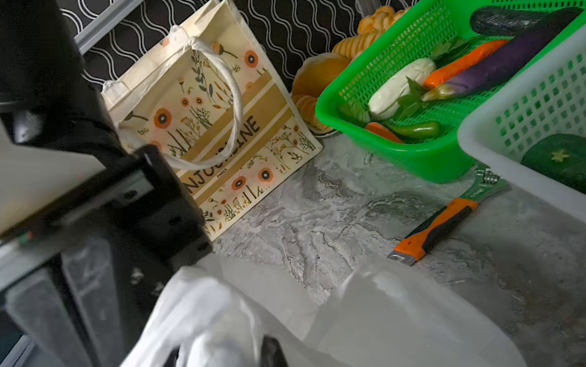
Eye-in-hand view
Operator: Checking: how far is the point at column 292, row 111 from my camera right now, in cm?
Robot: 58.5 cm
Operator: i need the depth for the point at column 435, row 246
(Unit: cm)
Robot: 39.8 cm
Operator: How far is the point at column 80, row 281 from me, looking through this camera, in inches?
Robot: 4.2 in
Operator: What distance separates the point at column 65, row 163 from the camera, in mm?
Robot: 113 mm
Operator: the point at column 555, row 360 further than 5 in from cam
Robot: Yes
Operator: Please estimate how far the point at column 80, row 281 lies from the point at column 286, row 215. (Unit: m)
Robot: 0.452 m
